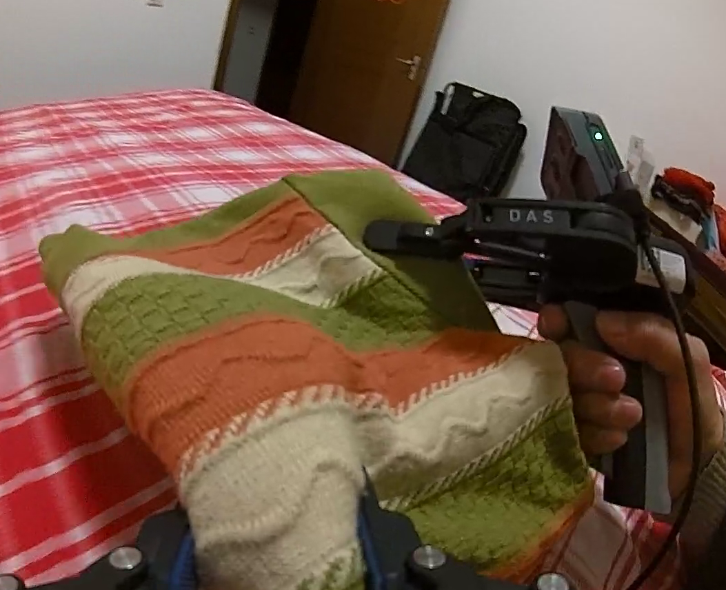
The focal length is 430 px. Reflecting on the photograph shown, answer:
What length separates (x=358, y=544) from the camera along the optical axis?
82 mm

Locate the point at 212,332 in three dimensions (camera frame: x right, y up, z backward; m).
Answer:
(-0.046, -0.011, -0.123)

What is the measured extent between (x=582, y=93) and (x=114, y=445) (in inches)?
81.95

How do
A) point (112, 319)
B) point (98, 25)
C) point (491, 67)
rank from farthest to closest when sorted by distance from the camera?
1. point (491, 67)
2. point (98, 25)
3. point (112, 319)

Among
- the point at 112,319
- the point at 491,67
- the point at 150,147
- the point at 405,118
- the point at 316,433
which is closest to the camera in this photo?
the point at 316,433

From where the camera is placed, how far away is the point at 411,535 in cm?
8.4

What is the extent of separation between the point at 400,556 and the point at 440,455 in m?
0.066

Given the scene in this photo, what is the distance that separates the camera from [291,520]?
0.081 metres

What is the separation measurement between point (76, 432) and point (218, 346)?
0.393ft

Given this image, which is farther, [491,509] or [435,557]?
[491,509]

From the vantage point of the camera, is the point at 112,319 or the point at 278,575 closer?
the point at 278,575

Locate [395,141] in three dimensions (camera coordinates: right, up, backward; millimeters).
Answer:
(216, 893, -2349)

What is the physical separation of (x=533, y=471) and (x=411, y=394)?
64 mm

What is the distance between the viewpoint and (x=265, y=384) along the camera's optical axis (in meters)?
0.107

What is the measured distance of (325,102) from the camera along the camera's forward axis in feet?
8.645

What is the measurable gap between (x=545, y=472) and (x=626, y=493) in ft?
0.198

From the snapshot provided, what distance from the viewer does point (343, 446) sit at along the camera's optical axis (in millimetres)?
104

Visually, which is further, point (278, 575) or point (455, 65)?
point (455, 65)

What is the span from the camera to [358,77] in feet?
7.874

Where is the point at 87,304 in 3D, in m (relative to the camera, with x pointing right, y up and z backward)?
(-0.106, 0.000, -0.139)

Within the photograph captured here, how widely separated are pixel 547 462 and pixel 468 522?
0.047 meters

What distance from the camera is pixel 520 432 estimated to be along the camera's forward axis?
0.156 m

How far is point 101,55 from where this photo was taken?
138.1cm
